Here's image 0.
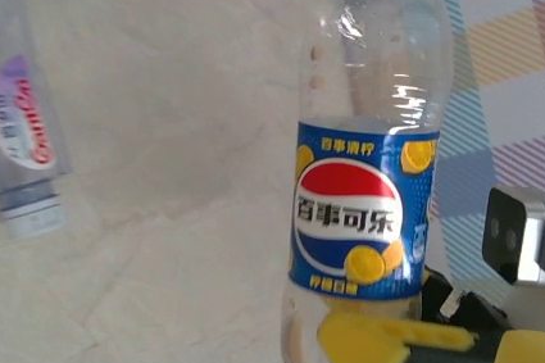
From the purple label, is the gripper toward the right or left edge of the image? right
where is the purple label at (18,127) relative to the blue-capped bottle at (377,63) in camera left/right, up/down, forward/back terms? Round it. 17 centimetres left, 2 centimetres down and 6 centimetres forward
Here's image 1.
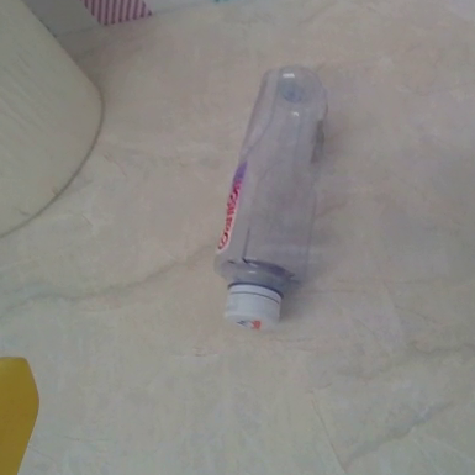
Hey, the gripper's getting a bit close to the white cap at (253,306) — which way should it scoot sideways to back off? right
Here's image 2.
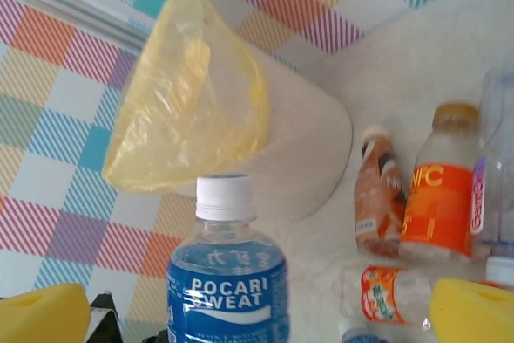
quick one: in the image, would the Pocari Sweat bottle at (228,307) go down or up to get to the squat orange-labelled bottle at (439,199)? up
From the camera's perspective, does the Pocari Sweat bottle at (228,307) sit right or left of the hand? left
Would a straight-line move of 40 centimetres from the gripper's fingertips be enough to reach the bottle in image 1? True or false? true
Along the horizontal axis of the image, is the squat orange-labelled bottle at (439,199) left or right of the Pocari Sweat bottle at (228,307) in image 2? right
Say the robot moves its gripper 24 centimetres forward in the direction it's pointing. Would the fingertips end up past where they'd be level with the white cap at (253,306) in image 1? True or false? true
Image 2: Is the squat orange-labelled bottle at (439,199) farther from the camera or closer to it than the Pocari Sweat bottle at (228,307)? farther
